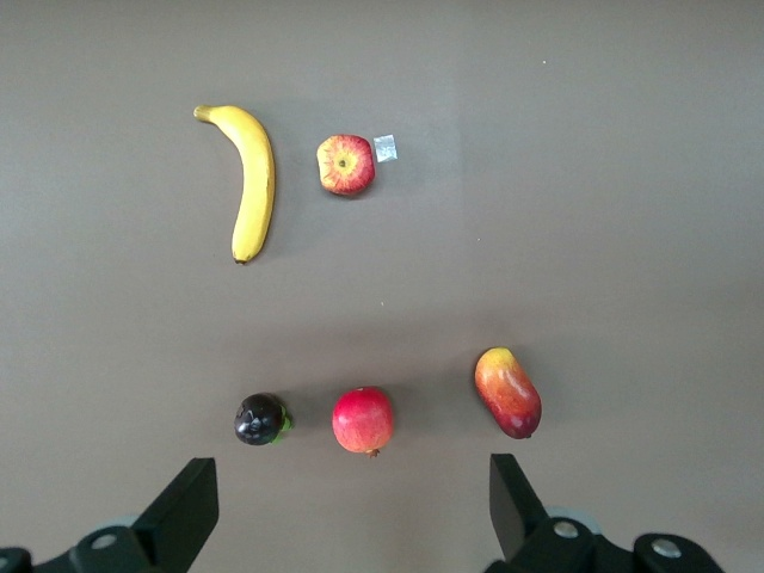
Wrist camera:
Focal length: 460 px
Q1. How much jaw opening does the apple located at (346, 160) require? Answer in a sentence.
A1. From the image, the width of the apple located at (346, 160) is estimated at 6.1 cm.

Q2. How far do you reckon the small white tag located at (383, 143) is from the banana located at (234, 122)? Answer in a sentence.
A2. Going straight from the small white tag located at (383, 143) to the banana located at (234, 122) covers 17.7 cm.

